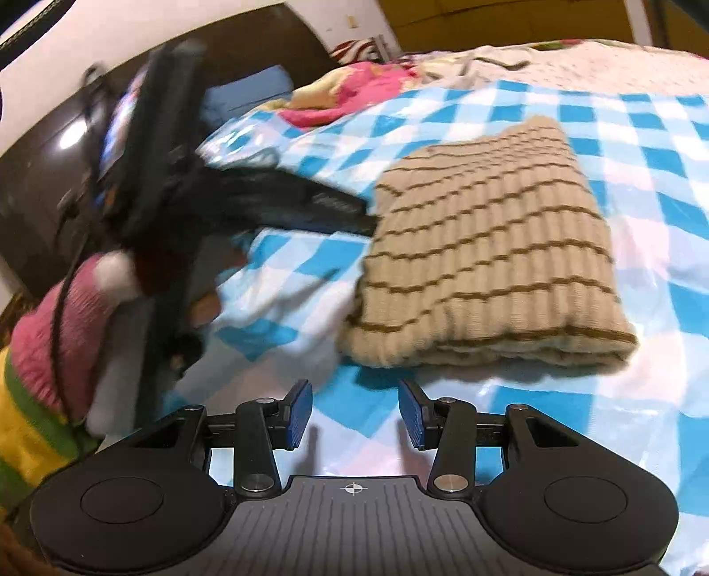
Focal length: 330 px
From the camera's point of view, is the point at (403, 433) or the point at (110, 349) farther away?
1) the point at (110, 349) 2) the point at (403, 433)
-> 2)
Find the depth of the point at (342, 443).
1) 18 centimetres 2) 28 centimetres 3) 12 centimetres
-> 1)
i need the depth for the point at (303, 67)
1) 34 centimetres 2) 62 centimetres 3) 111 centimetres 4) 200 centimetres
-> 3)
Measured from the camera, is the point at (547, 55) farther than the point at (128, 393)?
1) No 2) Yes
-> 2)
